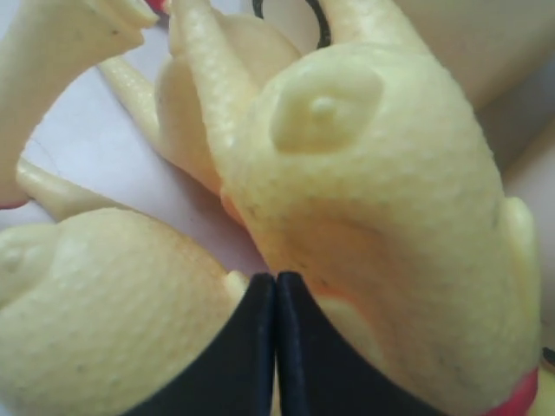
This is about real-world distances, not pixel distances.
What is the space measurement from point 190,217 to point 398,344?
127mm

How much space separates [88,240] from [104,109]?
123 mm

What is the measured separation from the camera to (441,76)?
0.356ft

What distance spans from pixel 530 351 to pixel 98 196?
0.611 ft

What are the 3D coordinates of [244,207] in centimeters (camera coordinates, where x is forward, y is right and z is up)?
(12.3, -0.9, -0.5)

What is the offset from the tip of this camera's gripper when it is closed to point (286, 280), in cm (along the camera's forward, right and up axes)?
(-1.1, 0.3, 0.9)

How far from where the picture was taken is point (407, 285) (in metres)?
0.111

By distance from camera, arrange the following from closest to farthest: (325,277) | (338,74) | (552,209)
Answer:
1. (338,74)
2. (325,277)
3. (552,209)

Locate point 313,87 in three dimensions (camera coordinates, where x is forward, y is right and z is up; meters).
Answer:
(0.099, 0.009, 0.024)

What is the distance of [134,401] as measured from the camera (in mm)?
128

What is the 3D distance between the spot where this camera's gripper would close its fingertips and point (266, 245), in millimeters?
16

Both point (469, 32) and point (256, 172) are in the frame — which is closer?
point (256, 172)

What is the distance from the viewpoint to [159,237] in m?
0.150

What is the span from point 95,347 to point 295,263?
0.065 m

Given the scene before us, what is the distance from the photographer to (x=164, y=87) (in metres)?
0.188

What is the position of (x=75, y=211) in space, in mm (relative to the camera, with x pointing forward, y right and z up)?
(202, -94, -10)

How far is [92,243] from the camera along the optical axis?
136 mm

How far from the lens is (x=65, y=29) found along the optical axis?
138mm

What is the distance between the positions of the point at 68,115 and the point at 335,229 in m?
0.184

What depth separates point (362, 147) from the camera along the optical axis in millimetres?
98

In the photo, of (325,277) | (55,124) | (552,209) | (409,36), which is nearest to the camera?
(325,277)

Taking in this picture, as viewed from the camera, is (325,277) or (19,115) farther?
(19,115)

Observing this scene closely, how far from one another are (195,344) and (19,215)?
0.125m

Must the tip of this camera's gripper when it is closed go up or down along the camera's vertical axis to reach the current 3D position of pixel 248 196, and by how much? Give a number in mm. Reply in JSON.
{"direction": "up", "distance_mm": 30}

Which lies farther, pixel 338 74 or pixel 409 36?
pixel 409 36

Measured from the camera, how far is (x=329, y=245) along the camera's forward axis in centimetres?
11.3

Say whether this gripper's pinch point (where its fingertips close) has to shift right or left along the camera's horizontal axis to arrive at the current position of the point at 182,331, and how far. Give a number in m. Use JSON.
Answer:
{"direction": "left", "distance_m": 0.029}
